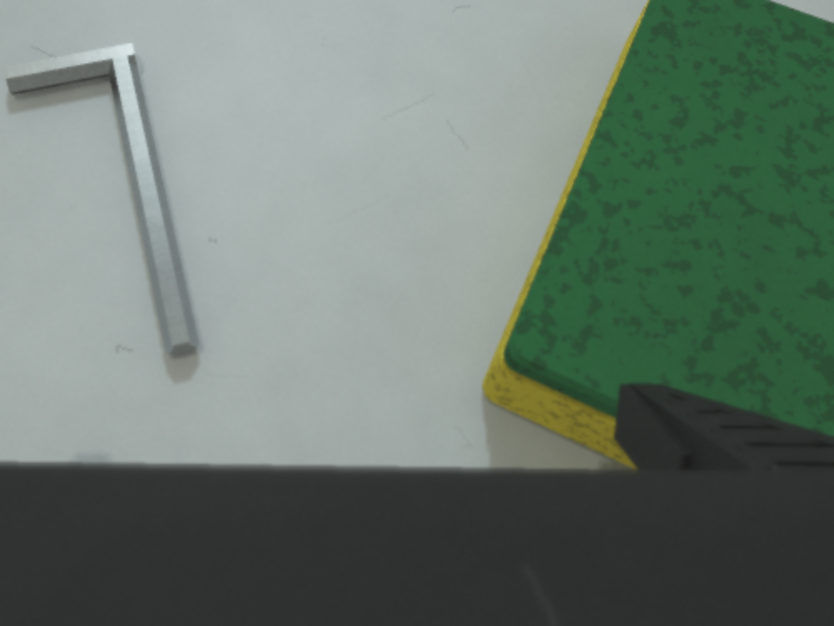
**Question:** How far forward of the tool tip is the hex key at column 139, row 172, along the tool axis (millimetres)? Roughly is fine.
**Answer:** Estimated 68mm.

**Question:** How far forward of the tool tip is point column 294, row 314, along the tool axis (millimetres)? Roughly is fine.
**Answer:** Estimated 53mm.

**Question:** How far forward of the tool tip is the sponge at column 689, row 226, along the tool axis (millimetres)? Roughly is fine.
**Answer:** Estimated 40mm.

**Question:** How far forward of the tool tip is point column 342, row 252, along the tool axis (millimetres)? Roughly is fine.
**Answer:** Estimated 62mm.

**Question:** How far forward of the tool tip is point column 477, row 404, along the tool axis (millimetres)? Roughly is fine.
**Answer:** Estimated 41mm.

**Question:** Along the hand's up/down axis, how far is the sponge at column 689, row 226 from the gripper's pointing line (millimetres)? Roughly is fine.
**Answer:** Approximately 17mm up.

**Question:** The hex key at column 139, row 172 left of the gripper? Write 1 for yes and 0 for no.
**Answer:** 1

